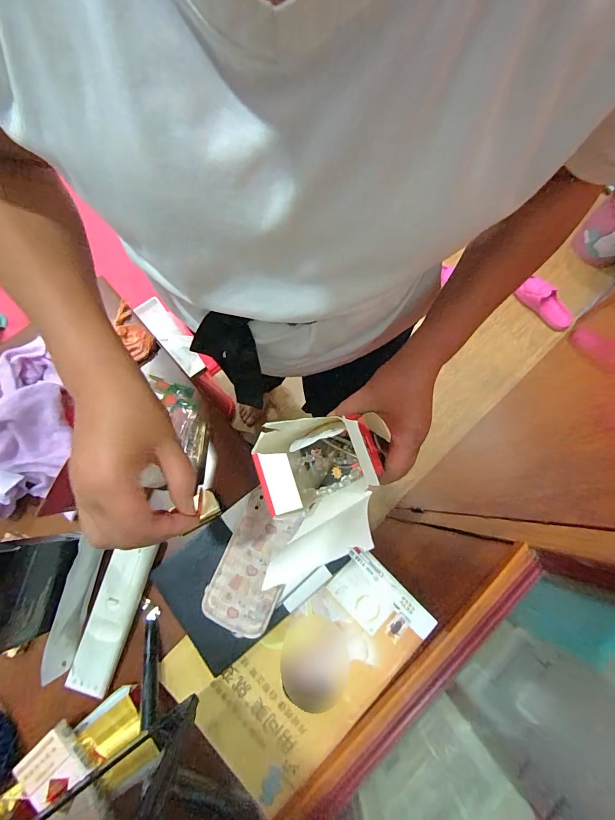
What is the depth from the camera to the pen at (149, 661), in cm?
41.9
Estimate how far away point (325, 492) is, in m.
0.279
